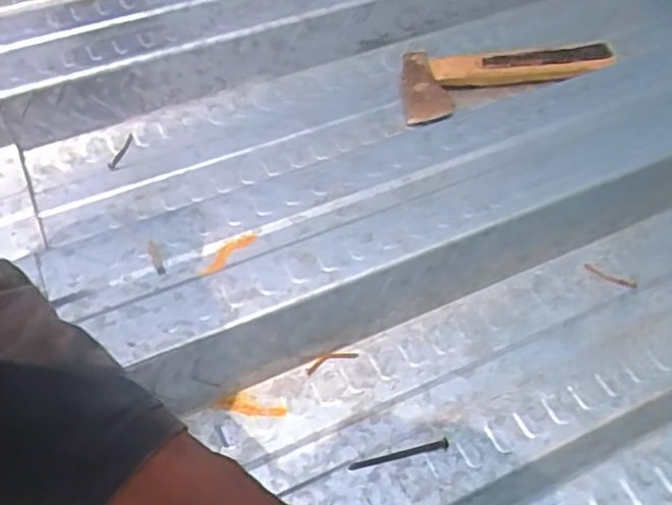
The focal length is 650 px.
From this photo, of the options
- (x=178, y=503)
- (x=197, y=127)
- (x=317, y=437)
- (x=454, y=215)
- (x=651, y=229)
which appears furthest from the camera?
(x=197, y=127)

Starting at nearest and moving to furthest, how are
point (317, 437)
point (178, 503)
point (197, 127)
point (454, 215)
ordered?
point (178, 503) < point (317, 437) < point (454, 215) < point (197, 127)

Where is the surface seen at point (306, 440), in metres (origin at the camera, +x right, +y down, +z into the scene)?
(-0.022, 0.140, 0.486)

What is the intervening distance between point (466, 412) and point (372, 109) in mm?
343

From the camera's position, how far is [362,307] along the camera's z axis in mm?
526

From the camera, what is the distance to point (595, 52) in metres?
0.73

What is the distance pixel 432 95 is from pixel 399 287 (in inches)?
9.96

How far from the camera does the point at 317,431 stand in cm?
49.0

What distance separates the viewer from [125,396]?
0.26 metres

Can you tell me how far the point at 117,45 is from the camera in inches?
25.98

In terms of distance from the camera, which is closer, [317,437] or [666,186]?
[317,437]

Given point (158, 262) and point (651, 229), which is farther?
point (651, 229)

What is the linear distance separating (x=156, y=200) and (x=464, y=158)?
29.0cm

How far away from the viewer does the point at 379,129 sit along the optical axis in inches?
26.21

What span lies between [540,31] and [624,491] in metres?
0.57

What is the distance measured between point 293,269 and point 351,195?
88 millimetres

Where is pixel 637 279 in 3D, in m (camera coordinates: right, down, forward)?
(0.263, 0.024, 0.569)

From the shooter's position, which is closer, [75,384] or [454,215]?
[75,384]

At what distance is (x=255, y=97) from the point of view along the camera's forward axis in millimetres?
695

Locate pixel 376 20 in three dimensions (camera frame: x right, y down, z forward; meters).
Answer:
(0.045, -0.259, 0.729)

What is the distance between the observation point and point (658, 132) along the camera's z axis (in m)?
0.59

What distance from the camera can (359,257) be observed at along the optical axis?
1.704ft

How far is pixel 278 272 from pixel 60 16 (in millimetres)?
417
